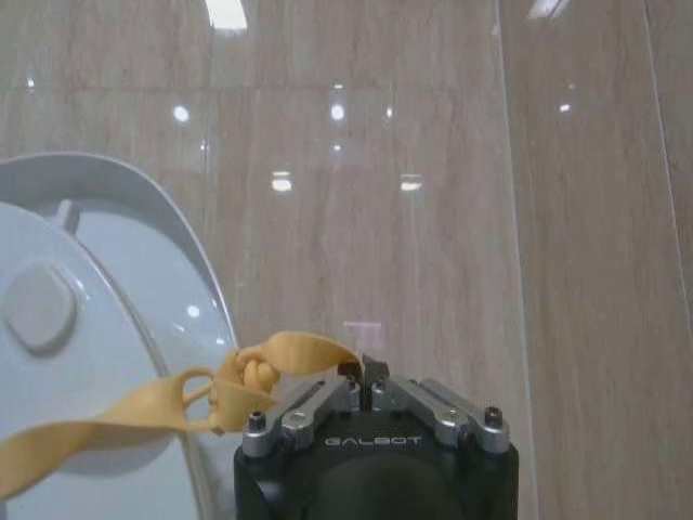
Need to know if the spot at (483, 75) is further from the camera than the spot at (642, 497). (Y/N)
Y
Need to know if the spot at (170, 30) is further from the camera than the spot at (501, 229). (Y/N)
Y
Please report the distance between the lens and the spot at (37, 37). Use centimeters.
55.6
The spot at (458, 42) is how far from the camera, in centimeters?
55.8
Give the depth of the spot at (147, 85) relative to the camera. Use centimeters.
55.1
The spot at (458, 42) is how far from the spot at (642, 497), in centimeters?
49.9
